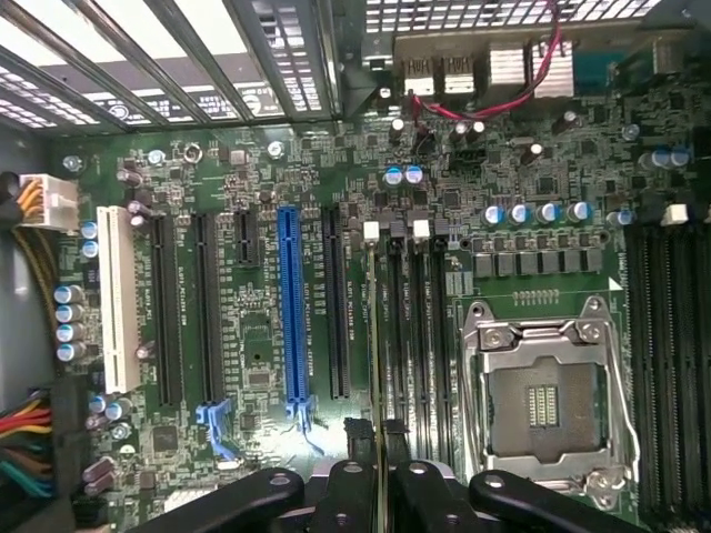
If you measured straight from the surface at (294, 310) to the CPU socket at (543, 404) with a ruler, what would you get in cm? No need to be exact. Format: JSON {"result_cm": 13}
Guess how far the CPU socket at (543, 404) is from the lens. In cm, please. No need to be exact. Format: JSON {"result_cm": 21}
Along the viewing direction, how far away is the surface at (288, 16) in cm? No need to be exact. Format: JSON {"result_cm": 12}
